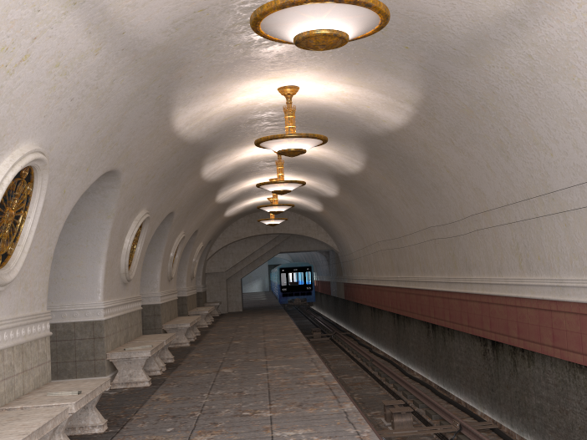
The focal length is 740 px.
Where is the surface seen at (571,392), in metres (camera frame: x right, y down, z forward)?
(3.20, 2.00, 8.34)

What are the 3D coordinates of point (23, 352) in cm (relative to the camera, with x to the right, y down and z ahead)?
(-247, 122, 700)

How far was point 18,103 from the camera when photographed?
5.58 metres

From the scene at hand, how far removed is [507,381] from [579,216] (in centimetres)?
391

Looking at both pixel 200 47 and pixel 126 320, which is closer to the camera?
pixel 200 47

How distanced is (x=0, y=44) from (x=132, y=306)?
28.1 feet

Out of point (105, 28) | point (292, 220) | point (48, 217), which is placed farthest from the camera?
point (292, 220)

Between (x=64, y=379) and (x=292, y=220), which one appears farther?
(x=292, y=220)

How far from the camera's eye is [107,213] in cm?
1027

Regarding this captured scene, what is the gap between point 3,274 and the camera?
247 inches

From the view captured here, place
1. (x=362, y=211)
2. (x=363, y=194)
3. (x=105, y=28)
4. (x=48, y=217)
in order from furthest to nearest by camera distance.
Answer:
(x=362, y=211) → (x=363, y=194) → (x=48, y=217) → (x=105, y=28)

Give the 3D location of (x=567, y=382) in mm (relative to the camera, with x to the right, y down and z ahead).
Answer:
(3193, 1904, 8445)

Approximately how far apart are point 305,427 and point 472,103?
4.02 m

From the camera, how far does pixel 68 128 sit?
22.4ft

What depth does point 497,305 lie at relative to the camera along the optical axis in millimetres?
10546

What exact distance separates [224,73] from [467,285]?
562 centimetres

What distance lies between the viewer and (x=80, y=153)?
24.8 ft

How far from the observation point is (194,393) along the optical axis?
9.61m

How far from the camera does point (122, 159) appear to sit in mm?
9163

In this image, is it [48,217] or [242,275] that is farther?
[242,275]

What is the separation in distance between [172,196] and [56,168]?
22.6 ft

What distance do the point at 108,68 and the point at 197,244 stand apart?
16.9 m

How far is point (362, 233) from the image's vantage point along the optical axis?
71.1 feet
